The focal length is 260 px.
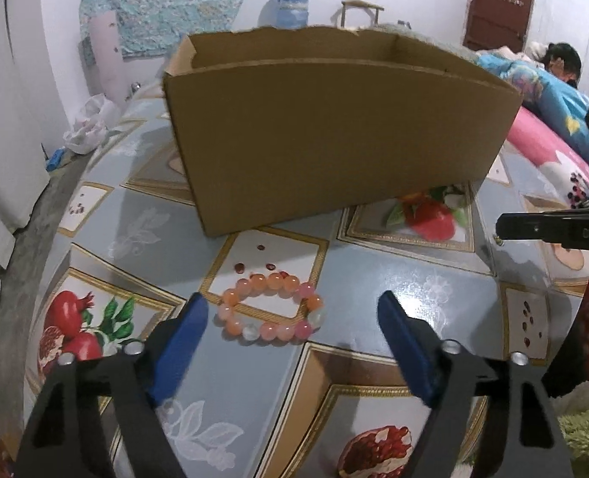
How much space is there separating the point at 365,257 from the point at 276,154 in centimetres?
8.9

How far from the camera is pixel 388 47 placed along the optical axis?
0.290 meters

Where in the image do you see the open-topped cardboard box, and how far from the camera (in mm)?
(334, 136), 140 mm

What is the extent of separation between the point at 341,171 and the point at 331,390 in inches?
5.17

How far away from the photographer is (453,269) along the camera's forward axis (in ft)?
0.545

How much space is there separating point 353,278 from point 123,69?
6.744 feet

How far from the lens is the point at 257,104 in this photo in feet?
0.366

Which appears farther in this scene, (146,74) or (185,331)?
(146,74)

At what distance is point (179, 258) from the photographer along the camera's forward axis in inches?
6.62

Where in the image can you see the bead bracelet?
(271, 310)

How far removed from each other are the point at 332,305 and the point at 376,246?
56 mm

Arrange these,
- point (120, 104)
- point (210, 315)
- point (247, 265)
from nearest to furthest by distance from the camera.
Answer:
point (210, 315) < point (247, 265) < point (120, 104)

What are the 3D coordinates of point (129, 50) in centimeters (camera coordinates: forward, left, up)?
(124.1, 120.7, 135.1)

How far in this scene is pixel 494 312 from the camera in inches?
5.60

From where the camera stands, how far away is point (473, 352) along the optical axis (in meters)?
0.126

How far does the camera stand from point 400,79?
11.6 cm

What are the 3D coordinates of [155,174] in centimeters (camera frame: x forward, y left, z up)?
(22.5, 13.6, 6.2)

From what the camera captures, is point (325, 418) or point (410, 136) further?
point (410, 136)

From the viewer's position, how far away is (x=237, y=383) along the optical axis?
12.1cm
